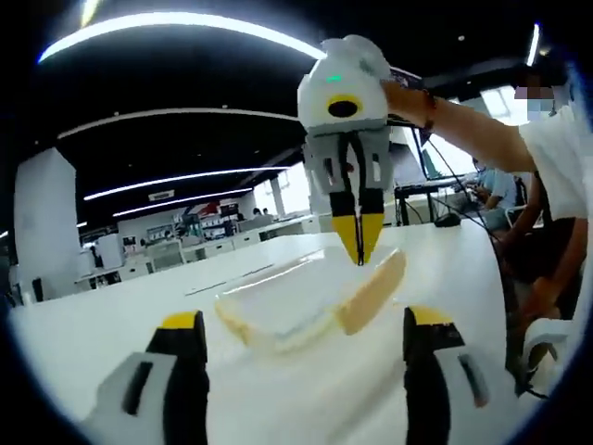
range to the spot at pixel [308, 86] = 0.116 m
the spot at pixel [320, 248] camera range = 0.669 m
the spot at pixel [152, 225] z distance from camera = 5.068 m
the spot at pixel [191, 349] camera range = 0.060 m
